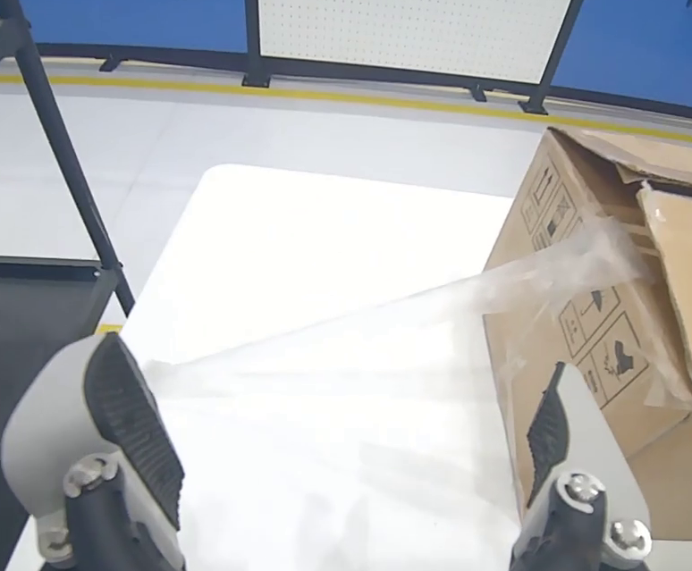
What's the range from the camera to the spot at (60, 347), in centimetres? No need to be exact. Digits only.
58

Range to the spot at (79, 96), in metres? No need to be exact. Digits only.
2.08

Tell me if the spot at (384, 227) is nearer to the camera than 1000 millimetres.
Yes.

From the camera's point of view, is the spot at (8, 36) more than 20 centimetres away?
Yes.

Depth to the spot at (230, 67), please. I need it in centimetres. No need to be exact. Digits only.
230

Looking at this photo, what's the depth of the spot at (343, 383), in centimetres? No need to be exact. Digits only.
34

